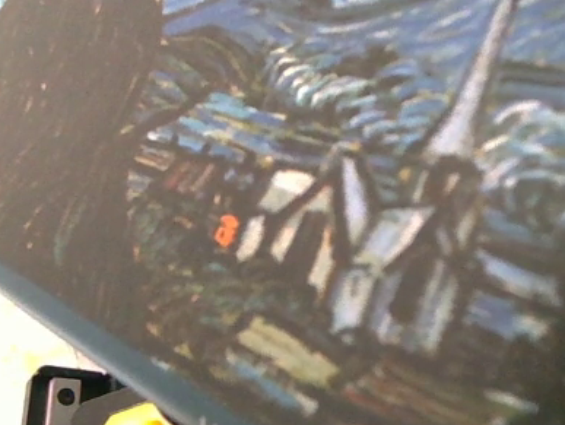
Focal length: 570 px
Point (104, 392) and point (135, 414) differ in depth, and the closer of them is point (135, 414).
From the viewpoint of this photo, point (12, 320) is 648 mm away.
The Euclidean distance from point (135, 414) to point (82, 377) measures 56 mm.
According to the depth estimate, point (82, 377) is 193 mm from the camera.
